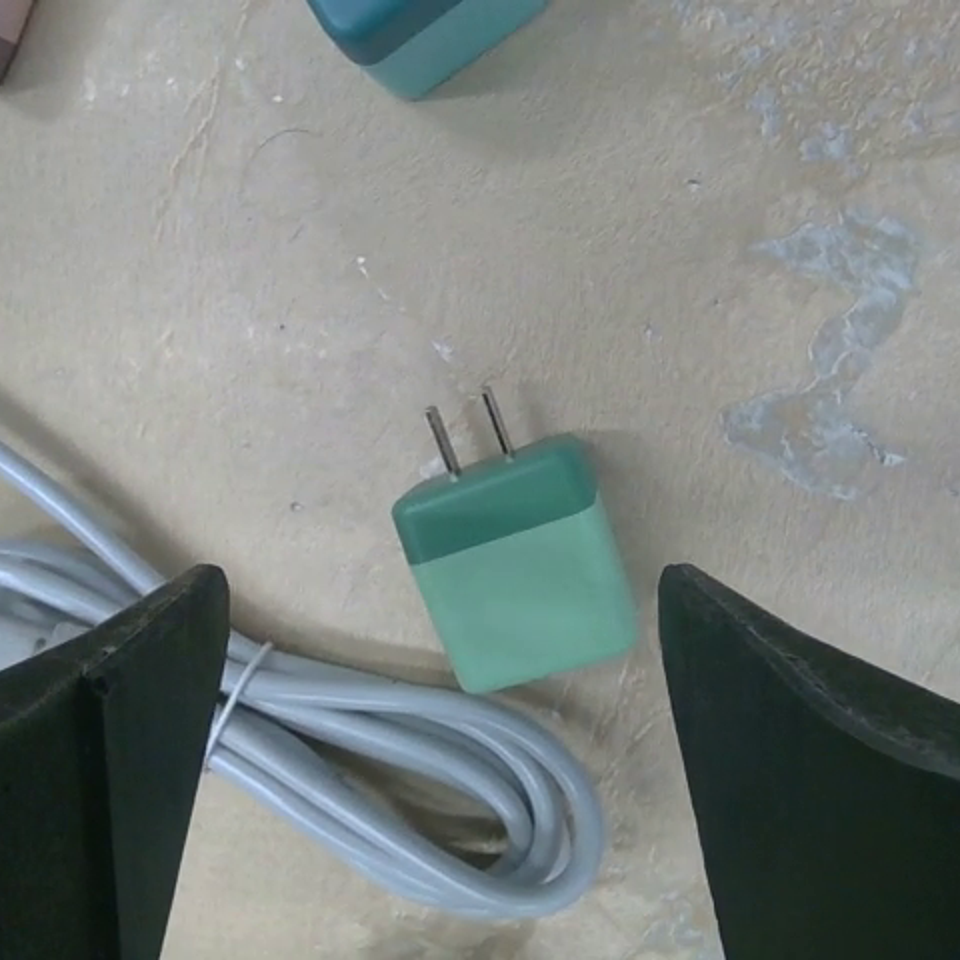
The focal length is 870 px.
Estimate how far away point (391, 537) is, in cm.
20.9
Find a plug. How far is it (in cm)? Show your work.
Position in the image: (503, 529)
Endpoints: (410, 566), (603, 506)
Size in pixels = √((603 - 410)² + (566 - 506)²) = 202 px
Actual size ≈ 4.1 cm
Distance = focal length × actual size / size in pixels = 870 × 4.1 / 202 = 17.7 cm
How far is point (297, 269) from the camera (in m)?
0.202
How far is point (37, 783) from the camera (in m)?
0.081
